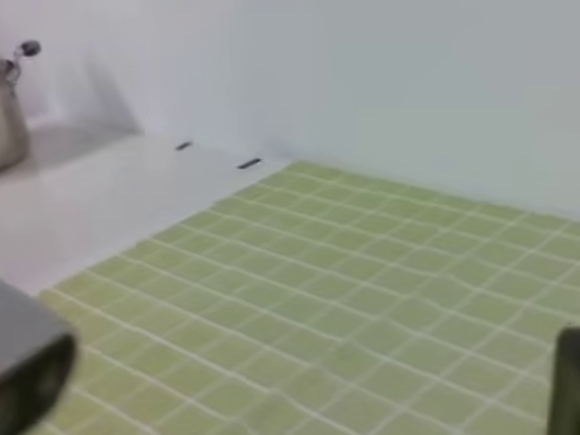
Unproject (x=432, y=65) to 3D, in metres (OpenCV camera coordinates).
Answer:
(0.139, -0.148, 0.892)

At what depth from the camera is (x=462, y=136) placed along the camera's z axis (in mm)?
901

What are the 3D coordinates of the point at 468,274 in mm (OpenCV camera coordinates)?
(152, 48, 776)

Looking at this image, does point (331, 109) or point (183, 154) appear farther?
point (183, 154)

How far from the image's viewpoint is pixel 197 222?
0.97 metres

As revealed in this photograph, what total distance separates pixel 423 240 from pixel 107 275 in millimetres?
301

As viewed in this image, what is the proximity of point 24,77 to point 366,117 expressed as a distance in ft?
2.46

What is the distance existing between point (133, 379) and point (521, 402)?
29.0cm

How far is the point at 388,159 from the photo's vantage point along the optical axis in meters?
0.99

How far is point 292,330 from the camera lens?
73.8 centimetres

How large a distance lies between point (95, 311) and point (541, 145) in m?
0.43

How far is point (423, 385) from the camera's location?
64.0 cm

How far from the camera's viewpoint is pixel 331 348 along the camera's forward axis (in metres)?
0.70

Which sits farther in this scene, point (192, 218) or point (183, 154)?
point (183, 154)

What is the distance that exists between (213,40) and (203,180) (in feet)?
0.57

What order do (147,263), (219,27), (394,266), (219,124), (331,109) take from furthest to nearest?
(219,124), (219,27), (331,109), (147,263), (394,266)

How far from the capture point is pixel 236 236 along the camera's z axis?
0.92 meters

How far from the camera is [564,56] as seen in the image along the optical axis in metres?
0.78

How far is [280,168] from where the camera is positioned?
42.56 inches

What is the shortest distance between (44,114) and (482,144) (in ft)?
2.80

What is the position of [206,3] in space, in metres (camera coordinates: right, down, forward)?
(-0.101, -0.258, 1.110)

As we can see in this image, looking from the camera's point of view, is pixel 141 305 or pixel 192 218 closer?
pixel 141 305

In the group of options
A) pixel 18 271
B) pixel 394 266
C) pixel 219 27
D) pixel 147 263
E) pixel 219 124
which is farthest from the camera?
pixel 219 124
